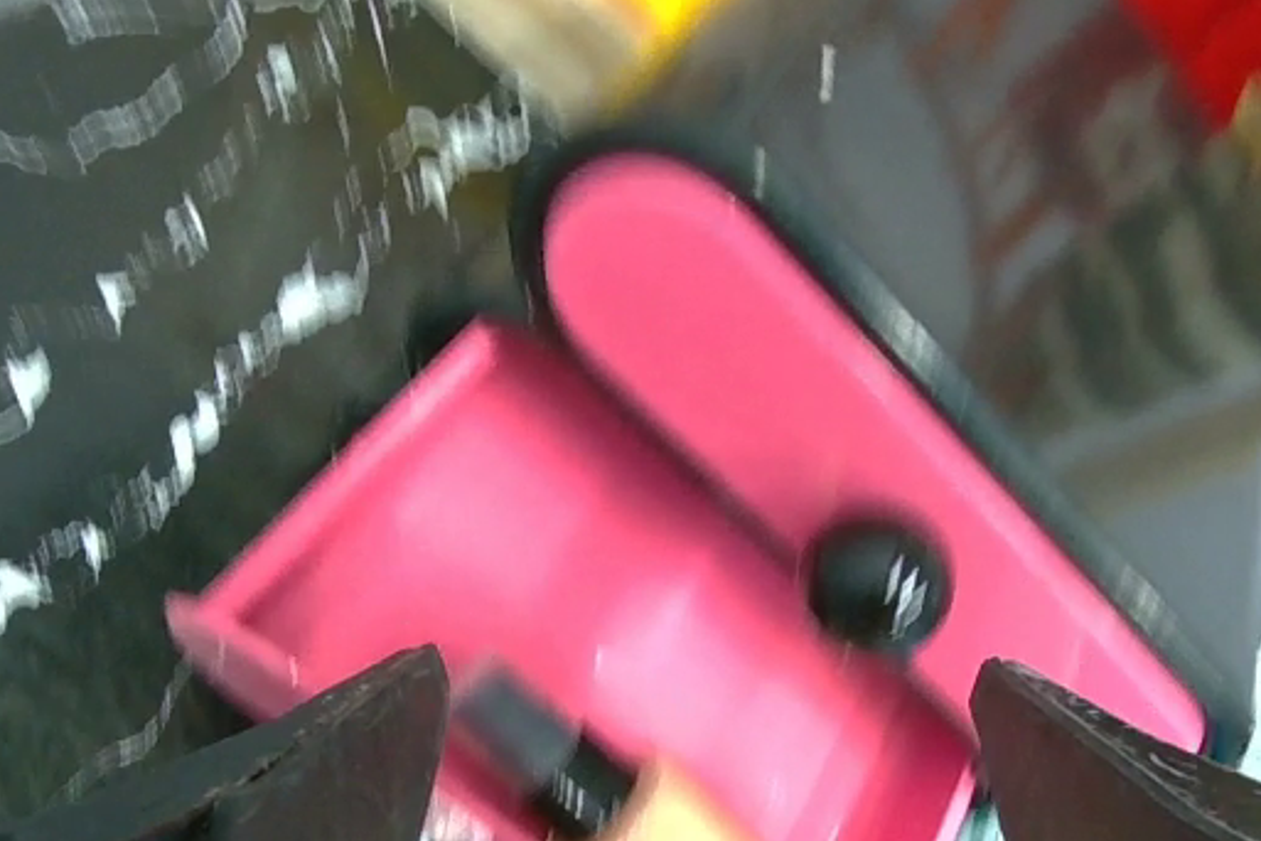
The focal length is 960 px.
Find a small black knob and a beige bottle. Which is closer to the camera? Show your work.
Small black knob: pixel (881, 588), depth ~ 17.8 cm
Beige bottle: pixel (645, 834), depth ~ 19.8 cm
Comparison: 17.8 < 19.8
Closer: small black knob
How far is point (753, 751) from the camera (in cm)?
25.5
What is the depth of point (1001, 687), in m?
0.14
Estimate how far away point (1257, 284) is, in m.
0.27
